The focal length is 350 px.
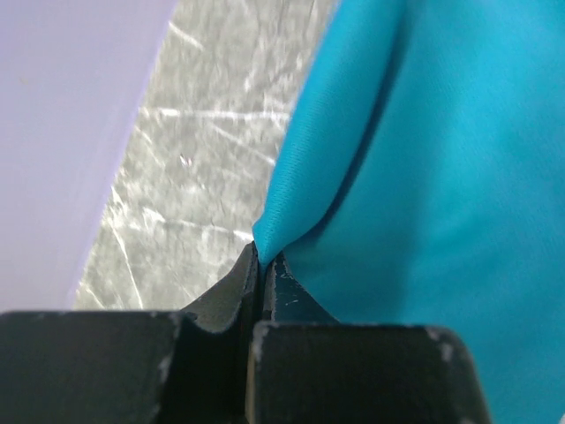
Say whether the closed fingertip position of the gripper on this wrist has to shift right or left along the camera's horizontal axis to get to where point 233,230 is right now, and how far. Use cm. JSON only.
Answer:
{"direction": "left", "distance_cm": 3.2}

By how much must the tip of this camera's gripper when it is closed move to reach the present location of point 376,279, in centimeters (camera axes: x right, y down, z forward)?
(5.5, 1.6, 2.7)

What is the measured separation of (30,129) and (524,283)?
362 millimetres

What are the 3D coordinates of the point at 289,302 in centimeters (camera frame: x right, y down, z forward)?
(0.2, 2.2, 8.7)

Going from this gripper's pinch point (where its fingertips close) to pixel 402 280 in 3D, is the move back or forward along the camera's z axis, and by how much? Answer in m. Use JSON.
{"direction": "forward", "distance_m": 0.025}

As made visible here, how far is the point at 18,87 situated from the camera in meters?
0.272

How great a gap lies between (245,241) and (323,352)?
9.55 inches

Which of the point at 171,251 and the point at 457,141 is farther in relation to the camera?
the point at 171,251

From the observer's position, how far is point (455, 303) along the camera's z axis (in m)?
0.164

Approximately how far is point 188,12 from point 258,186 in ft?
0.665

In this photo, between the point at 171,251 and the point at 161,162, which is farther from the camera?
the point at 161,162

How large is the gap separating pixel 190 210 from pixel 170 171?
4.6 cm

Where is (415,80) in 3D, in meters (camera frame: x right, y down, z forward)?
(0.067, -0.067, 0.172)

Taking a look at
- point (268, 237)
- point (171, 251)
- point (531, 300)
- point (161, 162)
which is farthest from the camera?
point (161, 162)

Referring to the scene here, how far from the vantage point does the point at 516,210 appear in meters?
0.157

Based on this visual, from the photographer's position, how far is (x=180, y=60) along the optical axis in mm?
334

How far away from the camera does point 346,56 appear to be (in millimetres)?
148

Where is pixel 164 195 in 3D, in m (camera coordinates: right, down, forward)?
(-0.108, -0.017, 0.320)

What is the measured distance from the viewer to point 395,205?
0.578 ft

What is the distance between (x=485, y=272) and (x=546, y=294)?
2.5 centimetres

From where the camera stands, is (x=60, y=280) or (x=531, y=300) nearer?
(x=531, y=300)

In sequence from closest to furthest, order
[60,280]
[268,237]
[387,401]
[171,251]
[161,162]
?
[387,401]
[268,237]
[171,251]
[161,162]
[60,280]

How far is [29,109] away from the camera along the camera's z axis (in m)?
0.283

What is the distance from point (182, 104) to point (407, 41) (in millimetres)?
220

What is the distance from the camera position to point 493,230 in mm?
160

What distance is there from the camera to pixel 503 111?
16.1 cm

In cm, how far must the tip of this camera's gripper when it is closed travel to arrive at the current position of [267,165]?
13.4
